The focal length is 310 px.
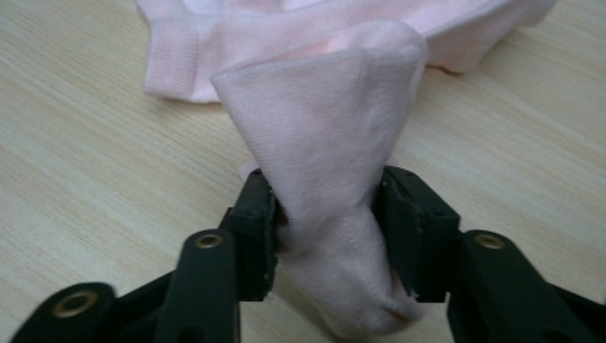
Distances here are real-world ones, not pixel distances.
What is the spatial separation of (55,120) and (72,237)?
0.174 ft

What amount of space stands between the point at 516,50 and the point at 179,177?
168 mm

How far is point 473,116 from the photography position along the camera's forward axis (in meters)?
0.138

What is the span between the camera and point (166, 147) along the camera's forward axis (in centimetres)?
13.0

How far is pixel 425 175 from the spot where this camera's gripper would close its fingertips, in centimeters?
4.7

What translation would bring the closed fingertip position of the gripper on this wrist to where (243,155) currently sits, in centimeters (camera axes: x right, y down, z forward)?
(-3.3, -1.5, 1.7)

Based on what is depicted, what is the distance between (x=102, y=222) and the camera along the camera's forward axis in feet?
0.394

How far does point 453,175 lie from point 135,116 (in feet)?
0.455

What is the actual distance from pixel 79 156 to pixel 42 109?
0.030m

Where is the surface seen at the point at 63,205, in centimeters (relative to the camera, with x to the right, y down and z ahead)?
(-9.4, 1.3, 12.2)

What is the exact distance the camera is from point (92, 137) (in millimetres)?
131

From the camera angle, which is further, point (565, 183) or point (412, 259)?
point (565, 183)

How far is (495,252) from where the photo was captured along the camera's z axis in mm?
64

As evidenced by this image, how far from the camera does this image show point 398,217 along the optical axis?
8.2 cm

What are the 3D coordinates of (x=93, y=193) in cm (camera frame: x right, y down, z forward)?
(-8.4, 0.9, 12.4)

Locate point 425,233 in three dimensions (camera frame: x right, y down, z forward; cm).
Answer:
(2.8, 1.4, 7.0)

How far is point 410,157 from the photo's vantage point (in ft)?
0.433

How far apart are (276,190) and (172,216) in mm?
59

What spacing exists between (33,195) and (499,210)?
0.617 ft

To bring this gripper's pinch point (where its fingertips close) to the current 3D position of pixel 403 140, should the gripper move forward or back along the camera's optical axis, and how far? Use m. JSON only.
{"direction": "forward", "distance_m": 0.022}

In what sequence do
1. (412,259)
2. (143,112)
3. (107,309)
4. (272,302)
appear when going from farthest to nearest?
1. (143,112)
2. (272,302)
3. (412,259)
4. (107,309)

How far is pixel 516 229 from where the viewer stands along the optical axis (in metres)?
0.124

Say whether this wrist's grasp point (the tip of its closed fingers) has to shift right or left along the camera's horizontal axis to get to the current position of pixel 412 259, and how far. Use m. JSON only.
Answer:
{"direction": "right", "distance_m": 0.017}

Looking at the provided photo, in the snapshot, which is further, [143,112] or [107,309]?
[143,112]

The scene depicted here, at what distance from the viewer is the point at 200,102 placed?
0.445 feet

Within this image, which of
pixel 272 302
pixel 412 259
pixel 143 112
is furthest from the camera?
pixel 143 112

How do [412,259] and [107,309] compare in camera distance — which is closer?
[107,309]
